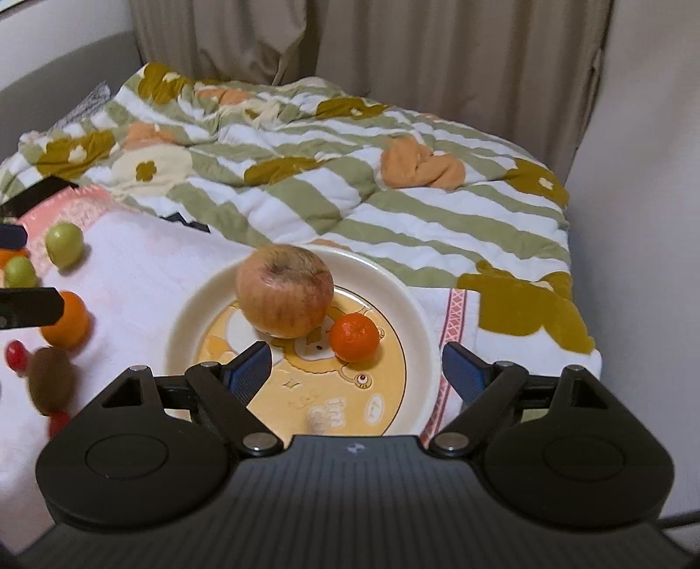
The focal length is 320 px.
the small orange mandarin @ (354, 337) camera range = 230 millimeters
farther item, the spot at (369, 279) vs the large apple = the spot at (369, 279)
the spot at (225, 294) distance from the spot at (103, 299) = 152 millimeters
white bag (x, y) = not in this picture
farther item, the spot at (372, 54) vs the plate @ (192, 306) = the spot at (372, 54)
